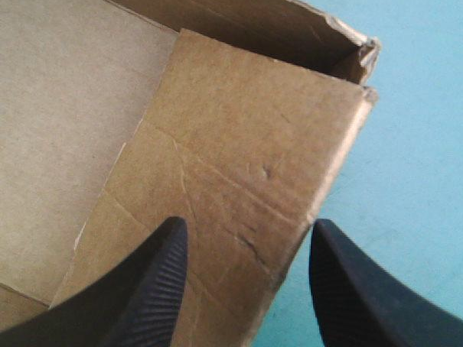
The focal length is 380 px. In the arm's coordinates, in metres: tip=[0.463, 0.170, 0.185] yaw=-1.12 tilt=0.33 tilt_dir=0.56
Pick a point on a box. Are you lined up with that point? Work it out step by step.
Box: at (240, 142)
Spot straight below the gripper: (248, 245)
Gap right in the picture ≈ -0.003 m
Gap up in the picture ≈ 0.033 m
Picture right, in the arm's axes = (cos(yaw), sin(yaw)) = (cos(-1.12), sin(-1.12)) = (0.436, -0.900)
Picture up, in the arm's axes = (-sin(yaw), cos(yaw)) = (0.900, 0.436)
Move = gap right × picture right + gap up × picture up = -0.003 × (0.436, -0.900) + 0.033 × (0.900, 0.436) = (0.028, 0.017) m
Goal = tip + move = (0.463, 0.170) + (0.028, 0.017) = (0.491, 0.187) m
Distance to move = √(0.028² + 0.017²) = 0.033 m
Lined up (within 0.02 m)? 0.033 ≥ 0.02, so no
